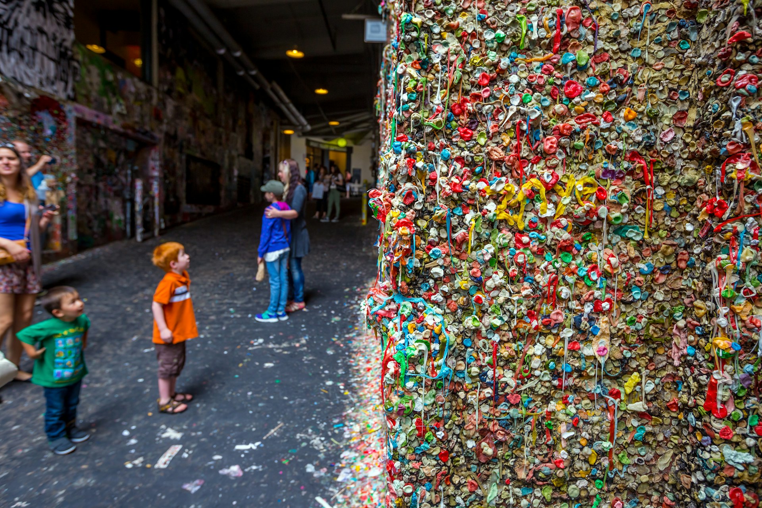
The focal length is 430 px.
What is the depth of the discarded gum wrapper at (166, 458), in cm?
274.2
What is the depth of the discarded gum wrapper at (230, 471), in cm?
258.8
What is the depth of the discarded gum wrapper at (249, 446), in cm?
283.2
